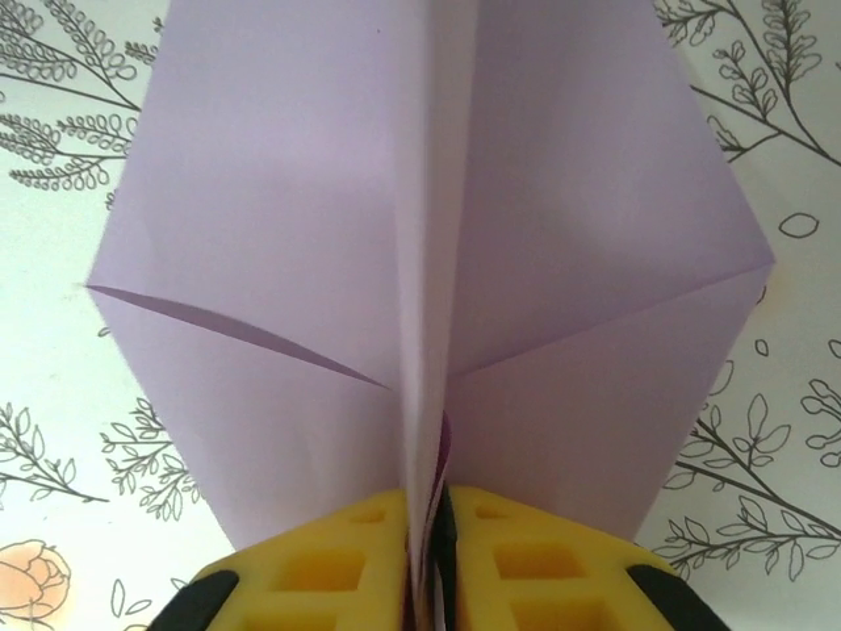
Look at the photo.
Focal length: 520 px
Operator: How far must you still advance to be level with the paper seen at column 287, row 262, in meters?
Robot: about 0.016 m
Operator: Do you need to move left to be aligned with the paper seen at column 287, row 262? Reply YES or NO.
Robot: YES
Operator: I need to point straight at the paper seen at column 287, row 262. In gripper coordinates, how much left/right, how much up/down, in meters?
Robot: 0.025 m to the left, 0.042 m up
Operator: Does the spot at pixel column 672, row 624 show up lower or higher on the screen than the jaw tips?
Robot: lower
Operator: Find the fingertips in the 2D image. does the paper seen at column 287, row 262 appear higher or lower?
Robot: higher
